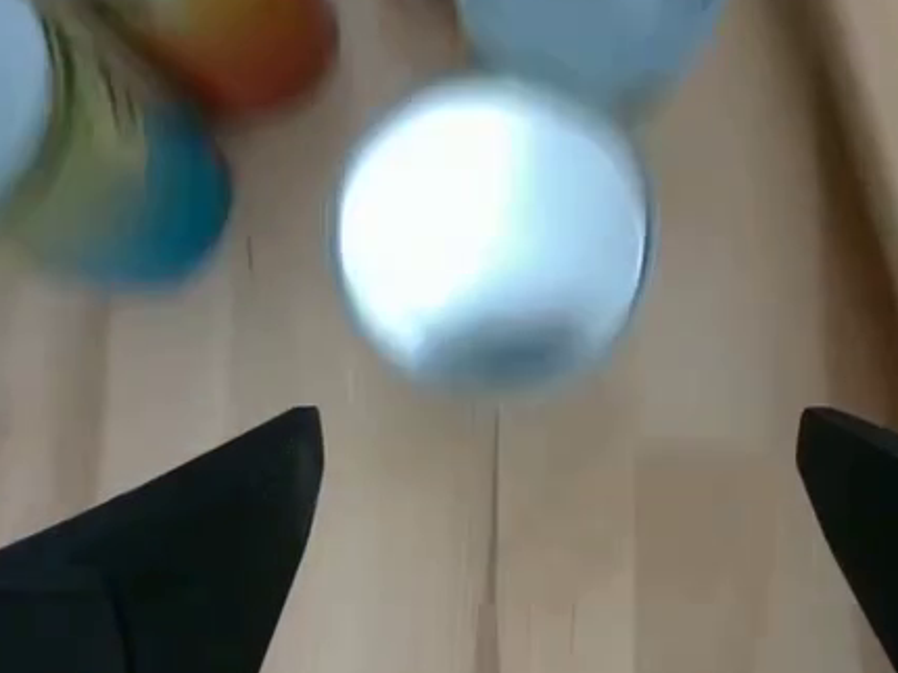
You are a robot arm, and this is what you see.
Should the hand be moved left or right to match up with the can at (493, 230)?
left
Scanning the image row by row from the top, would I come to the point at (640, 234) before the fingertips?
yes
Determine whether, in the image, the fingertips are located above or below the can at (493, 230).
below
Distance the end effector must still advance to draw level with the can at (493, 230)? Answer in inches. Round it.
2 inches
